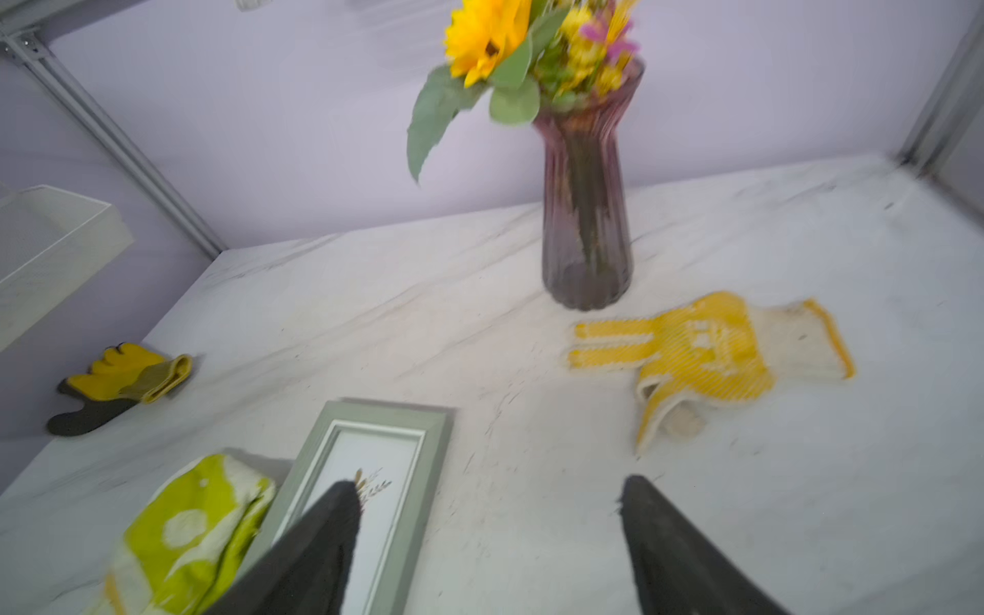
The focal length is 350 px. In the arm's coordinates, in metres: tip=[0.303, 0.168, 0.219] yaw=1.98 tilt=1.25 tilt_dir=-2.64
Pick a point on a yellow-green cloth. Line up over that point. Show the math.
Yellow-green cloth: pixel (182, 547)
Where the gripper would land: (567, 603)
Offset right in the image ≈ -0.338 m
Offset up in the image ≈ 0.038 m
Image right, in the arm's axes = (cos(yaw), sin(yaw)) = (cos(1.98), sin(1.98)) = (-0.398, 0.917)
Image up, in the arm's axes = (-sin(yaw), cos(yaw)) = (-0.917, -0.398)
Move = offset right × image right + offset up × image up = -0.338 × (-0.398, 0.917) + 0.038 × (-0.917, -0.398) = (0.100, -0.325) m
New position = tip + move = (0.303, 0.168) + (0.100, -0.325) = (0.403, -0.157) m
Distance to move = √(0.100² + (-0.325)²) = 0.340 m
Lined up before the move (within 0.02 m)? 0.340 ≥ 0.02, so no
